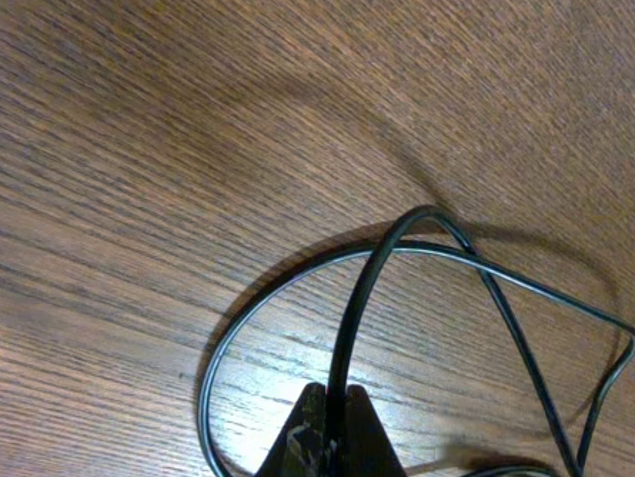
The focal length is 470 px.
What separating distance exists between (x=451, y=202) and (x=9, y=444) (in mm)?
135

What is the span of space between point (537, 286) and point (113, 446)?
0.460 feet

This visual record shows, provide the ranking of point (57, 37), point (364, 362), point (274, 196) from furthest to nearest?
point (364, 362) > point (274, 196) > point (57, 37)

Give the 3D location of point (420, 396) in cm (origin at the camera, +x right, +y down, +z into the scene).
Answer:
(3.6, 5.5, 15.8)

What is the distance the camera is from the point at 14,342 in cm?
11.4

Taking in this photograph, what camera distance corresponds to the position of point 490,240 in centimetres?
14.4

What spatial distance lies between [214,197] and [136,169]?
1.9 centimetres

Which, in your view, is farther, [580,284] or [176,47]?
[580,284]

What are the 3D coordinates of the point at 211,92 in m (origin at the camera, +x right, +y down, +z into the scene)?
(-0.024, -0.033, 0.107)

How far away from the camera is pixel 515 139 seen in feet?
0.44

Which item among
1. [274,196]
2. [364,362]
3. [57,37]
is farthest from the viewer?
[364,362]

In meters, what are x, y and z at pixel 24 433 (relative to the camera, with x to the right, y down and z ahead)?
(-0.075, 0.050, 0.122)

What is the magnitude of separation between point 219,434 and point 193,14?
0.372ft

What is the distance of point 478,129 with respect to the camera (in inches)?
5.09

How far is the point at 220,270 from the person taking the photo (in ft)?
0.40

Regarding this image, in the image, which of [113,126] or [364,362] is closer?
[113,126]

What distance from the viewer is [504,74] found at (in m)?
0.13

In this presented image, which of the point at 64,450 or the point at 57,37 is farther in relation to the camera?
the point at 64,450

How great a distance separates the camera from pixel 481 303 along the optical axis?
0.15 m

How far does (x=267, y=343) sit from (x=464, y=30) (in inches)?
3.94

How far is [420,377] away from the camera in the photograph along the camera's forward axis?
0.509ft

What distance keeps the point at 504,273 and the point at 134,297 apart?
11.0 centimetres

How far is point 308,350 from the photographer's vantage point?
0.454 ft
